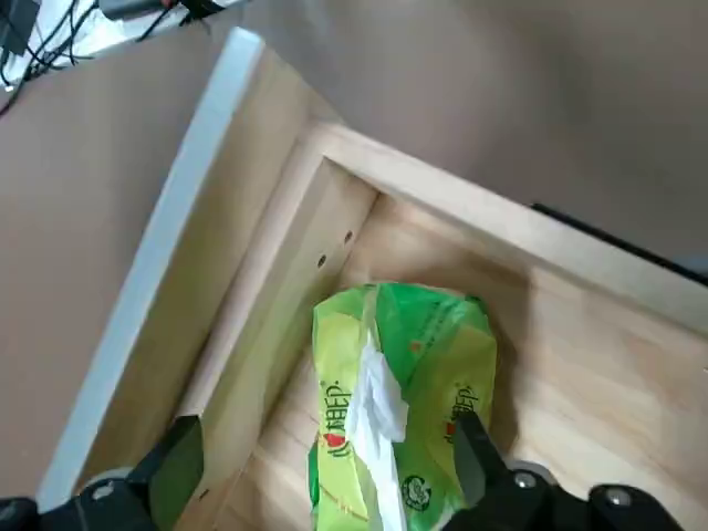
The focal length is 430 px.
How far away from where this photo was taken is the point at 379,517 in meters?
0.18

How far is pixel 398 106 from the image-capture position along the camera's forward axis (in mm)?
447

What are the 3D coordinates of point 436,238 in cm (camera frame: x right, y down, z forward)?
(4.8, -1.7, 25.4)

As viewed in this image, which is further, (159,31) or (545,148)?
(159,31)

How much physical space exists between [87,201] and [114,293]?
138 mm

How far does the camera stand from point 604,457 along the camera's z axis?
22.1cm

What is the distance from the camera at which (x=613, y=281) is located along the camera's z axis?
0.14 m

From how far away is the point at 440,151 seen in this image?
0.43 metres

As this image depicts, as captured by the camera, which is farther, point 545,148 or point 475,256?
point 545,148

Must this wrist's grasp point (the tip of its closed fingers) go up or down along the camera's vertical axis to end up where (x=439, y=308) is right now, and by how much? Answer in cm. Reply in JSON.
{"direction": "up", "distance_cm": 3.6}

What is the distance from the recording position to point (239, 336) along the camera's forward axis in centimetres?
20.6

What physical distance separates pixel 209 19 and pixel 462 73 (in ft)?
1.09

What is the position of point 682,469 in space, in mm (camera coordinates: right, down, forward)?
(160, 99, 209)

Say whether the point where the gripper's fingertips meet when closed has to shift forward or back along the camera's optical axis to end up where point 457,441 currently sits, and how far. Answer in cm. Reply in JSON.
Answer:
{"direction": "back", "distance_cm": 2.4}

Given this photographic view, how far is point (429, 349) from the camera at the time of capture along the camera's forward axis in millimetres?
203

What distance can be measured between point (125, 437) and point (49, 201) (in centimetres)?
57.6

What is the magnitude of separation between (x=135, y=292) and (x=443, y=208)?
123mm

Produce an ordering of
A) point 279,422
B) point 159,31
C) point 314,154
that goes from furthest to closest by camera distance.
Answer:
point 159,31 > point 279,422 > point 314,154

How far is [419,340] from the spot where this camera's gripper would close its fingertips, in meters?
0.06

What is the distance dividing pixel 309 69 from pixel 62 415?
57.6cm

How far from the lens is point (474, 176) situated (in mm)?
419

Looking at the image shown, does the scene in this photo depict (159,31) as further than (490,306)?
Yes

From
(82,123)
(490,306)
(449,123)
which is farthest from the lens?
(82,123)

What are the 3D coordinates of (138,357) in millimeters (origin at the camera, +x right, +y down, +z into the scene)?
(-87, 36, 171)

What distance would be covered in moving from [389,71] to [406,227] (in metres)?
0.27

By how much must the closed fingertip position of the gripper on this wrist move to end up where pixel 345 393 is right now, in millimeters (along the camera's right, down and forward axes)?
(4, -1, 26)

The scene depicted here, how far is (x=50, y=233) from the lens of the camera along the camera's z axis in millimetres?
616
